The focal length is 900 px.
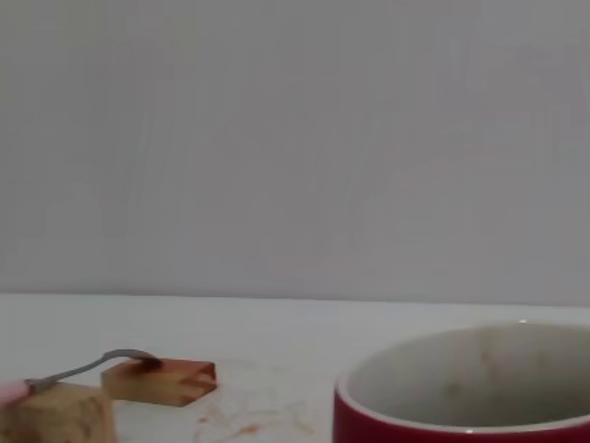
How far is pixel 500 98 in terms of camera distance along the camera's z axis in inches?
21.57

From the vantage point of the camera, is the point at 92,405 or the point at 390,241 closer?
the point at 92,405

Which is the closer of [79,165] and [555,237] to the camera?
[555,237]

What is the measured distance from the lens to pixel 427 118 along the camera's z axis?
57.5 cm

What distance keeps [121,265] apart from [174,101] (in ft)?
0.51

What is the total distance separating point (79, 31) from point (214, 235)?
7.49 inches

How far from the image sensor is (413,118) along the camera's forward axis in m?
0.58

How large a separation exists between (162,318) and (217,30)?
21.3 centimetres

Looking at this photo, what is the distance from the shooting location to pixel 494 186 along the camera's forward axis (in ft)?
1.86

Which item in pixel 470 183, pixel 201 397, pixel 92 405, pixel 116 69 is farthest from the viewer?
pixel 116 69

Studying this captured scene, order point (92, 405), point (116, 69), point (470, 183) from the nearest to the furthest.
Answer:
point (92, 405) < point (470, 183) < point (116, 69)

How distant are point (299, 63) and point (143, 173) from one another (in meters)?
0.17

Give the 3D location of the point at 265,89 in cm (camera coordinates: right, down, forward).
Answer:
(-2.1, -9.3, 63.0)

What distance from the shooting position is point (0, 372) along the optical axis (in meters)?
0.59

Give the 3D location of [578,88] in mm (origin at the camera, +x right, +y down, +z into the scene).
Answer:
(165, -78, 523)

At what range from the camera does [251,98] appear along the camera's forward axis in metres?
0.64

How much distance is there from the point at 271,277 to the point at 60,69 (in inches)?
9.44

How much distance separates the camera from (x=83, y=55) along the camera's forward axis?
0.70 m

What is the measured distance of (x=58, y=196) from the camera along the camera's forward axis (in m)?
0.76

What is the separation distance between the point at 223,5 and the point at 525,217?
25.3 centimetres

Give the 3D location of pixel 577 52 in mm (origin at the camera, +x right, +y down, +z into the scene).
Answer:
(163, -98, 518)

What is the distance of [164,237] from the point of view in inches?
28.17

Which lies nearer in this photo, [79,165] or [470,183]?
[470,183]
